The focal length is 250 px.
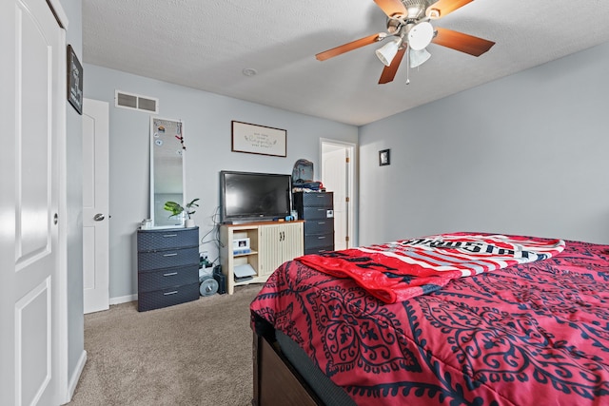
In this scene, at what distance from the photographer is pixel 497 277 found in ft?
3.19

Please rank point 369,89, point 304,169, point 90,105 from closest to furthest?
point 90,105 < point 369,89 < point 304,169

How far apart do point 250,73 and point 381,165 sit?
101 inches

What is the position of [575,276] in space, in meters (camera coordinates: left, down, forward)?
(-1.06, 0.29, 1.00)

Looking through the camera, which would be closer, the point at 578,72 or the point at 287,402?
the point at 287,402

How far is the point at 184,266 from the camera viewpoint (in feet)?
8.94

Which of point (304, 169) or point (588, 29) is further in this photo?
point (304, 169)

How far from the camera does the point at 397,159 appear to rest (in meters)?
4.06

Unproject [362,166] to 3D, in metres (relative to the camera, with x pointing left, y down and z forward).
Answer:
(-1.06, -0.67, 4.70)

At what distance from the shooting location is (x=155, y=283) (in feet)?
8.43

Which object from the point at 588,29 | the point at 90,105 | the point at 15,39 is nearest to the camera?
the point at 15,39

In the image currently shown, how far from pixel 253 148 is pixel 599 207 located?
3.69 meters

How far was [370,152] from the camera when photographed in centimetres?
454

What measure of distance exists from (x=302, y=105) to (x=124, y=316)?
3275 millimetres

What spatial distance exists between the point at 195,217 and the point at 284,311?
8.05 feet

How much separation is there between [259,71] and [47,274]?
8.09ft

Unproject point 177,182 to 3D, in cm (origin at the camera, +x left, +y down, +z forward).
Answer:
(150, -25, 300)

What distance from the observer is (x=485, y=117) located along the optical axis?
302 cm

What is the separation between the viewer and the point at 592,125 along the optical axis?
2.29 metres

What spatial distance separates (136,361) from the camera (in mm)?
1732

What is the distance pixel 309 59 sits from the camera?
253 cm

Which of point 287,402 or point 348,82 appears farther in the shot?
point 348,82

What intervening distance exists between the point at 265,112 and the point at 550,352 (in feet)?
12.4
